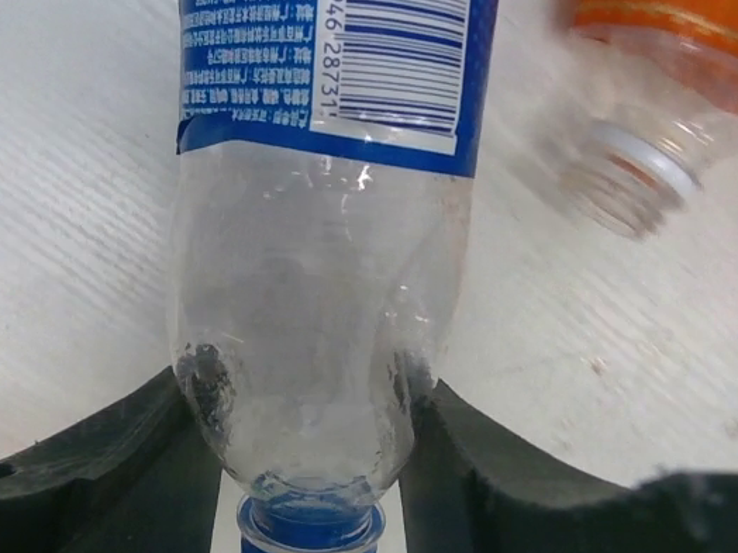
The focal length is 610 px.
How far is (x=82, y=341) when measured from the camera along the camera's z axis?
0.552ft

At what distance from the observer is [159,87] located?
153mm

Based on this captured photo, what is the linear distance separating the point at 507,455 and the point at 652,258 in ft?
0.439

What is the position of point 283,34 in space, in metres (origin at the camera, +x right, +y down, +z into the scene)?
(-0.013, -0.037, 0.093)

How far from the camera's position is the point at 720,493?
34mm

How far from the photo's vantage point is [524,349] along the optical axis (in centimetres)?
19.6

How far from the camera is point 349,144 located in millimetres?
96

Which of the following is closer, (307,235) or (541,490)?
(541,490)

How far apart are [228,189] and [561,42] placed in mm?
113

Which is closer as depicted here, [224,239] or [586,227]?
[224,239]

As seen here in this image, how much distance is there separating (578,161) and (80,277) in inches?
5.28

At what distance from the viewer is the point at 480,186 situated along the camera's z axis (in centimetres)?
17.7

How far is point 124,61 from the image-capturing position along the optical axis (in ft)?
0.491

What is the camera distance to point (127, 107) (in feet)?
0.501

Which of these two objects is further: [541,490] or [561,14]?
[561,14]

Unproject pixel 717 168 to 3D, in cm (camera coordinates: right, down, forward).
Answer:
(10.4, -3.2, 18.9)

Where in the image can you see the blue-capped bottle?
[326, 270]

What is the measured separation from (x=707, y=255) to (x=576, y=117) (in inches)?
2.56
